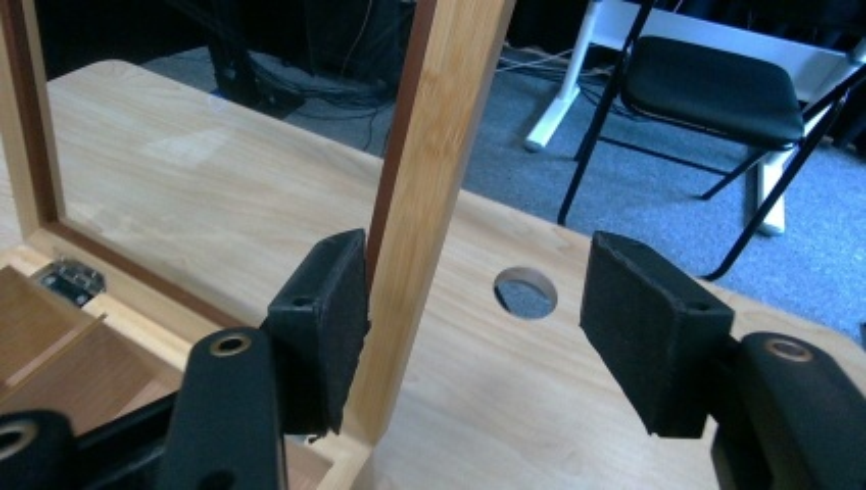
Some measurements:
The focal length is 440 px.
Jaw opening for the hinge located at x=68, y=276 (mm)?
18 millimeters

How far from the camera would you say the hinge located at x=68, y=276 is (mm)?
231 millimeters

